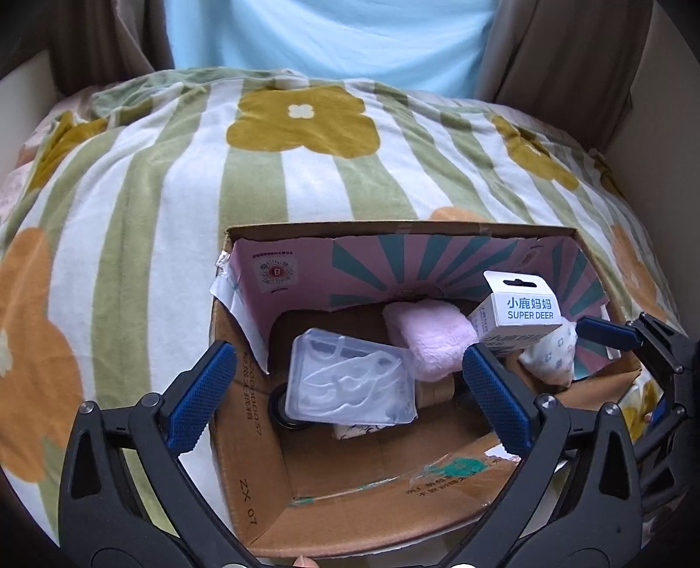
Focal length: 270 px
**Check if the patterned white pouch @ x=551, y=354 is closer to camera than the white SUPER DEER box @ x=525, y=309. Answer yes or no.**
No

**what is distance between the point at x=412, y=461 and the open cardboard box @ x=393, y=227**
About 17.7 cm

**Say the depth of the open cardboard box @ x=393, y=227.**
About 16.7 cm

**Where along the depth axis is the point at x=437, y=455, counting from the camera?**
About 16.9 cm

